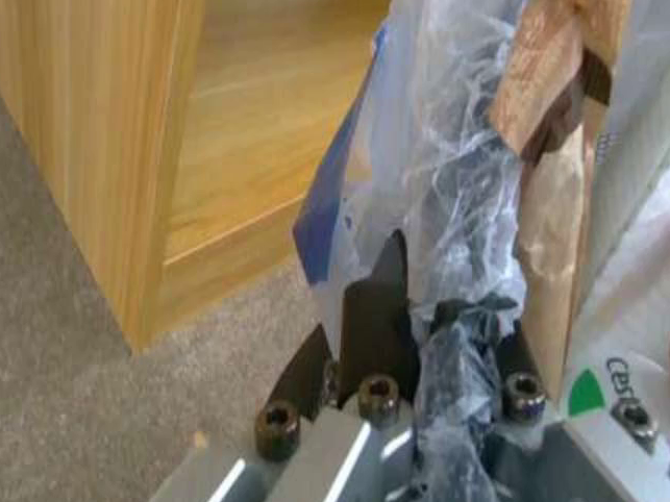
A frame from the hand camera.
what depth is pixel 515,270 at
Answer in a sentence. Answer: In this image, the depth of pixel 515,270 is roughly 4.6 inches.
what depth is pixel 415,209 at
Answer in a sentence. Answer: In this image, the depth of pixel 415,209 is roughly 5.2 inches.
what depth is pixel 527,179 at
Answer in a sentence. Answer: In this image, the depth of pixel 527,179 is roughly 4.6 inches.
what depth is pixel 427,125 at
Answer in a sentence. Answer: In this image, the depth of pixel 427,125 is roughly 5.1 inches.
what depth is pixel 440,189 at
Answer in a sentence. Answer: In this image, the depth of pixel 440,189 is roughly 4.9 inches.
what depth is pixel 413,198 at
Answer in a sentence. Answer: In this image, the depth of pixel 413,198 is roughly 5.2 inches.
